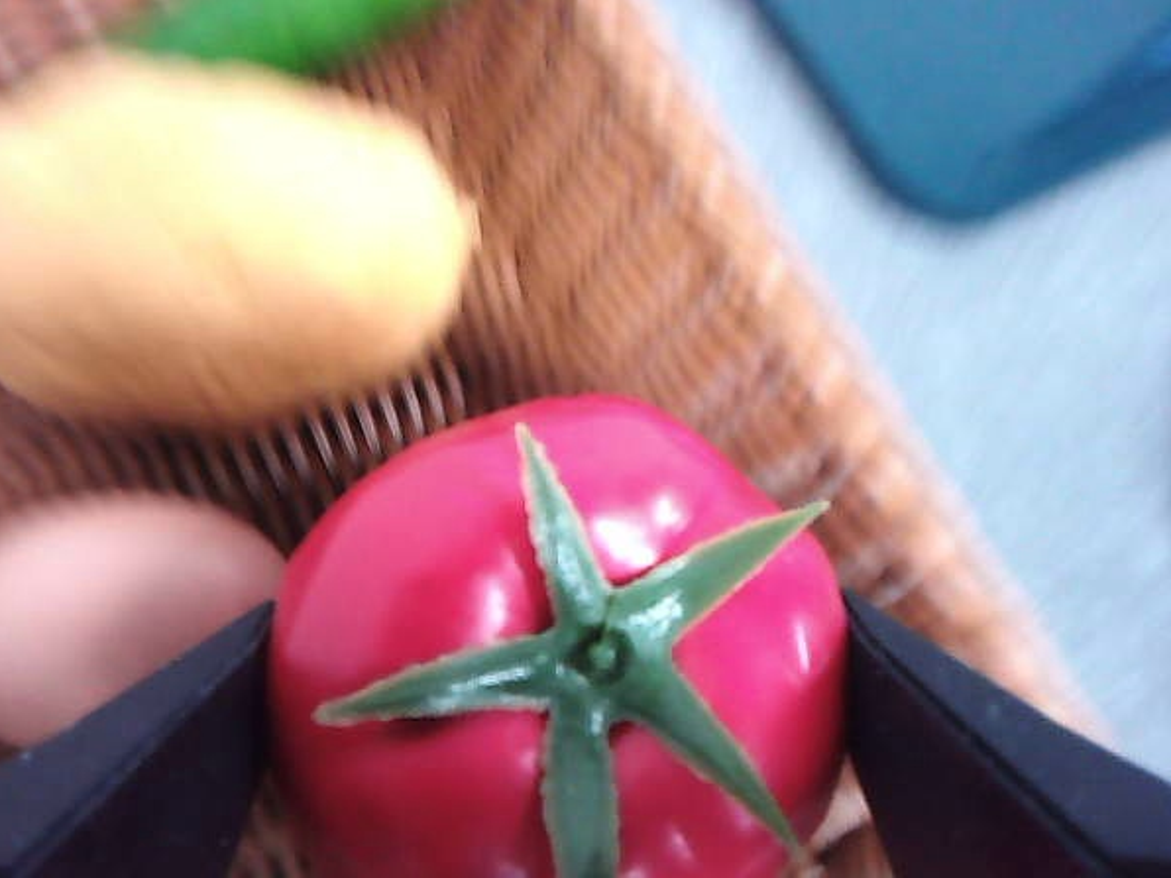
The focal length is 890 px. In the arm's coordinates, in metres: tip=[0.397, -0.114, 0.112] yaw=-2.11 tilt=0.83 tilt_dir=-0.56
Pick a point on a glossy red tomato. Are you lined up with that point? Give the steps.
Glossy red tomato: at (557, 586)
Where the gripper would land, going straight down: (568, 621)
Error right in the picture ≈ -0.003 m
Error up in the picture ≈ 0.001 m
Picture right, in the arm's axes = (cos(yaw), sin(yaw)) = (cos(-2.11), sin(-2.11)) = (-0.513, -0.858)
Picture up, in the arm's axes = (-sin(yaw), cos(yaw)) = (0.858, -0.513)
Move = error right · picture right + error up · picture up = -0.003 · (-0.513, -0.858) + 0.001 · (0.858, -0.513) = (0.002, 0.002) m
New position = tip + move = (0.397, -0.114) + (0.002, 0.002) = (0.399, -0.112) m
Length of the move = √(0.002² + 0.002²) = 0.003 m
Lined up (within 0.02 m)? 0.003 < 0.02, so yes
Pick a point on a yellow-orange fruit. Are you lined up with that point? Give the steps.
Yellow-orange fruit: at (195, 260)
Where the gripper would land, going straight down: (568, 621)
Error right in the picture ≈ -0.063 m
Error up in the picture ≈ 0.060 m
Picture right, in the arm's axes = (cos(yaw), sin(yaw)) = (cos(-2.11), sin(-2.11)) = (-0.513, -0.858)
Picture up, in the arm's axes = (-sin(yaw), cos(yaw)) = (0.858, -0.513)
Move = error right · picture right + error up · picture up = -0.063 · (-0.513, -0.858) + 0.060 · (0.858, -0.513) = (0.084, 0.023) m
New position = tip + move = (0.397, -0.114) + (0.084, 0.023) = (0.481, -0.091) m
Length of the move = √(0.084² + 0.023²) = 0.087 m
Lined up (within 0.02 m)? 0.087 ≥ 0.02, so no
